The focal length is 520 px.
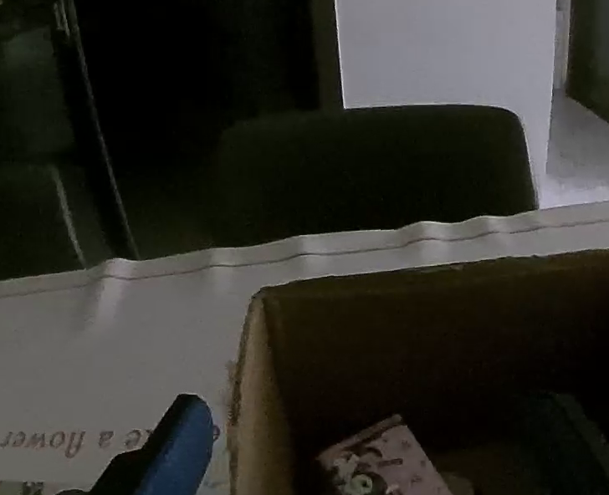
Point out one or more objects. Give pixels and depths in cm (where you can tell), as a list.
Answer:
- dark chair (371,165): 57.1 cm
- cardboard box (263,451)

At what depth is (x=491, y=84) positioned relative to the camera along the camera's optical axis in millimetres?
1285

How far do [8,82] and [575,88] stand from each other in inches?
133.88

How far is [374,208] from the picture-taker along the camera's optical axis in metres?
0.58

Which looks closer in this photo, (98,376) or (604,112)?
(98,376)

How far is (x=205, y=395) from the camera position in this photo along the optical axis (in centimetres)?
39.2

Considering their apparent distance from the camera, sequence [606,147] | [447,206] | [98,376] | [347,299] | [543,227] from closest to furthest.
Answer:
[347,299]
[98,376]
[543,227]
[447,206]
[606,147]

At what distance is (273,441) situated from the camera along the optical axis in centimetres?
22.8

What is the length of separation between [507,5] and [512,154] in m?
0.86

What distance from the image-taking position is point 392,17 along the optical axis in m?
1.19

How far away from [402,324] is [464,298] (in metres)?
0.03

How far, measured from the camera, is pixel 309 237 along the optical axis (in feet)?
1.84

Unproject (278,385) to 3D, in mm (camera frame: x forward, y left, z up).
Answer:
(267, 15, -73)

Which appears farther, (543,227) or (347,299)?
(543,227)

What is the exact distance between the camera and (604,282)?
0.23 meters

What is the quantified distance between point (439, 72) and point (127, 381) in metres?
1.15

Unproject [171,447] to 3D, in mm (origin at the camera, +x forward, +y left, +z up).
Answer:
(98, 28, -40)

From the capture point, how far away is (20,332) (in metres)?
0.49
